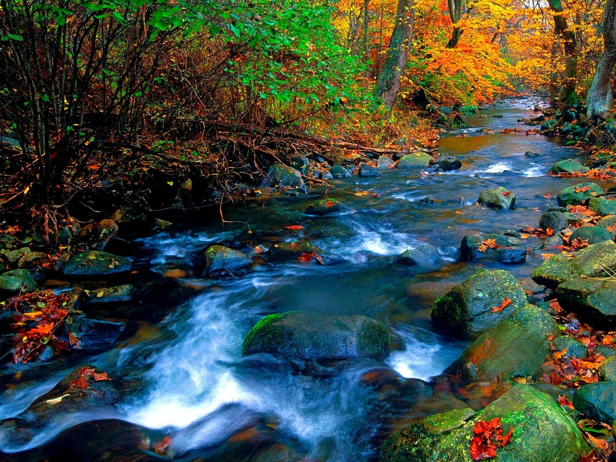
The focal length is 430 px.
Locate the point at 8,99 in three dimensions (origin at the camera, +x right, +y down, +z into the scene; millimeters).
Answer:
(-4104, -1813, 6264)

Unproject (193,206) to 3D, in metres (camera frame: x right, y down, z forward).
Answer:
(-2.49, -0.53, 9.69)

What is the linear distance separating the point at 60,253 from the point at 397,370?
5.26 meters

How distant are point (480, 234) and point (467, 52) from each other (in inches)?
667

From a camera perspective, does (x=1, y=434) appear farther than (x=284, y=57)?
No

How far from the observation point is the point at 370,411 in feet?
12.8

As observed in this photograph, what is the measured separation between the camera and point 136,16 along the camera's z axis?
6298 millimetres

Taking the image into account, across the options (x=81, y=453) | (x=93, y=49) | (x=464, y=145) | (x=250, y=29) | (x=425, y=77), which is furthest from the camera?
(x=425, y=77)

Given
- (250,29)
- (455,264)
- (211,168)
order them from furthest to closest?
(211,168) > (455,264) > (250,29)

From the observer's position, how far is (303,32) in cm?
643

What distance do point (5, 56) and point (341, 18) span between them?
14.6 m

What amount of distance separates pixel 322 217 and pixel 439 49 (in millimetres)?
14673

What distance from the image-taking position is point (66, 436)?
362 cm

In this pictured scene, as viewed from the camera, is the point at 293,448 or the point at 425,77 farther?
the point at 425,77

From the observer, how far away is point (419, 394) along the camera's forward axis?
13.0 ft

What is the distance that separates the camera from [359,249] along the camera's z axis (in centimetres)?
785

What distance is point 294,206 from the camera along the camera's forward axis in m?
9.72

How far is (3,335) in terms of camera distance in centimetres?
491

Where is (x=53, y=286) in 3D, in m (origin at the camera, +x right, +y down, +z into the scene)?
(-3.34, 0.73, 5.96)

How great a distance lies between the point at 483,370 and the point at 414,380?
671 millimetres

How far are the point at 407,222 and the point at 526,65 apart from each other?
18.6 meters

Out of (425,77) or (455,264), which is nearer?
(455,264)

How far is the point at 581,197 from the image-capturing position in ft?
27.9
